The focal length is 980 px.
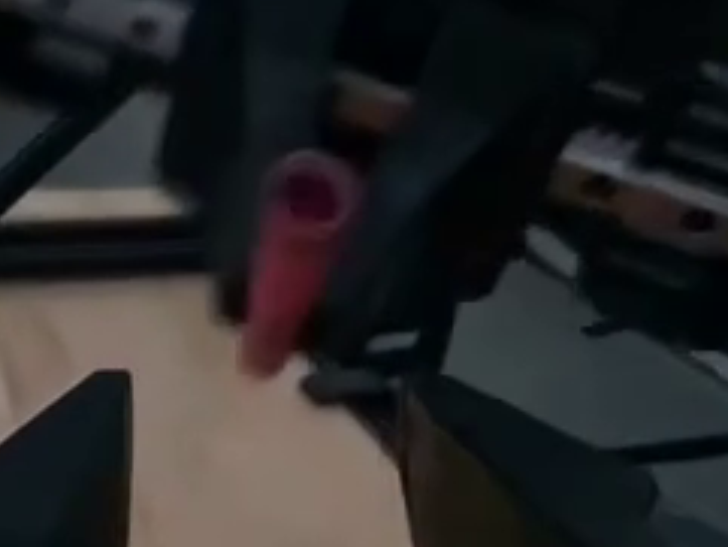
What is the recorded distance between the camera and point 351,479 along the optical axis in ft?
1.763

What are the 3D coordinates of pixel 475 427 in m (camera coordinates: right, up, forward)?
(0.010, -0.014, 0.092)

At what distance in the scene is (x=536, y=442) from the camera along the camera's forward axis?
0.089 metres

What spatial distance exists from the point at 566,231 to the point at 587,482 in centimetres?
15.7

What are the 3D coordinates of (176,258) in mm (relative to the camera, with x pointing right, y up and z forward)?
(-146, 12, 742)

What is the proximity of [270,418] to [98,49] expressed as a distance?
0.386 meters

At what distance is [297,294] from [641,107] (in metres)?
0.103

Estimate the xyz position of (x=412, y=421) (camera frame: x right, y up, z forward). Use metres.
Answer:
(0.004, -0.015, 0.104)

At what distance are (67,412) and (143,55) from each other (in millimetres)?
140

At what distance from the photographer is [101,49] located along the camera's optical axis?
0.713 feet

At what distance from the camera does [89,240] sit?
2.379ft

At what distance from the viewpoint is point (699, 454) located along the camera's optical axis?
7.651 ft

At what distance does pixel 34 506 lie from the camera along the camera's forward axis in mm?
69

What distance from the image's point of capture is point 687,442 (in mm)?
2325

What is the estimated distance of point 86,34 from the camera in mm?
214

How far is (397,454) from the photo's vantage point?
56.9 centimetres
